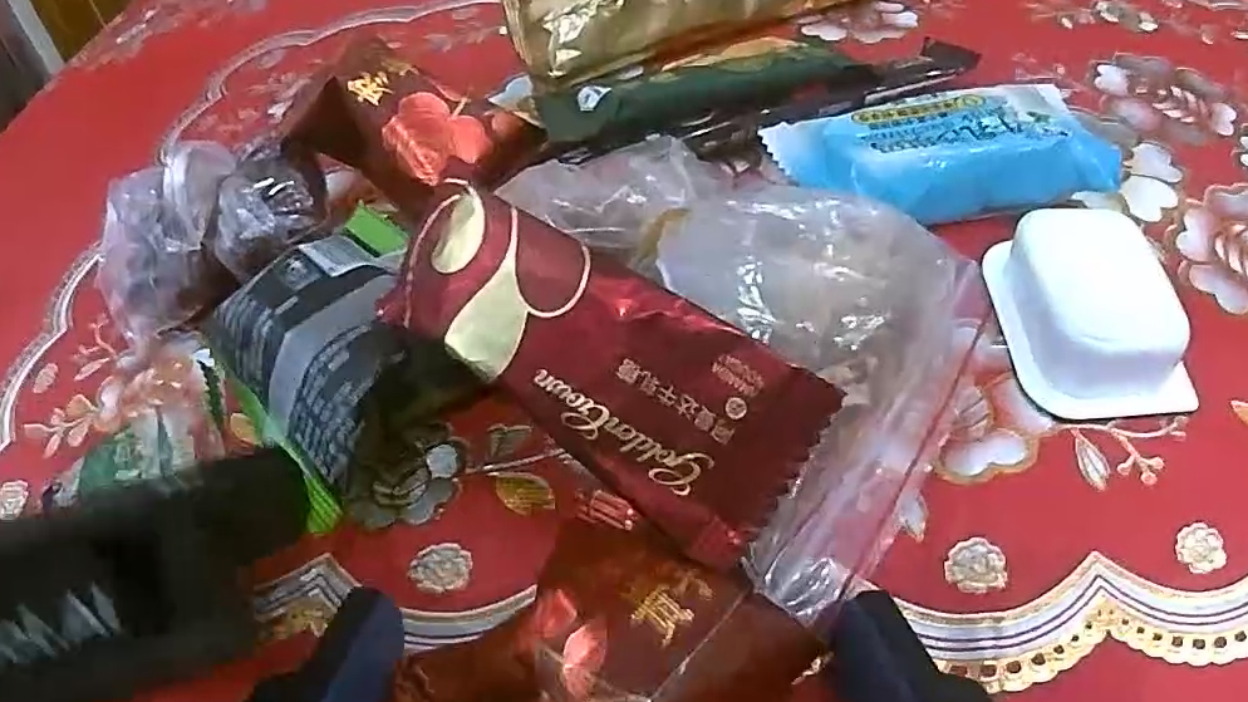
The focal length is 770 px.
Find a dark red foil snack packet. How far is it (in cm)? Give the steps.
Position in the image: (689, 415)
Opposite edges: (556, 439), (647, 281)
Size in the image = sqrt((647 - 556)**2 + (439 - 281)**2) = 182 px
Actual size ~ 2.9 cm
Distance from the camera = focal length * actual size / size in the image = 770 * 2.9 / 182 = 12.3 cm
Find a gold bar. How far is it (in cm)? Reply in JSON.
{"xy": [612, 18], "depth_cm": 22.6}
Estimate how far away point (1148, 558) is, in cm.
11.8
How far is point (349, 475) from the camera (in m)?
0.143
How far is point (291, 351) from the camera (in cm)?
14.1
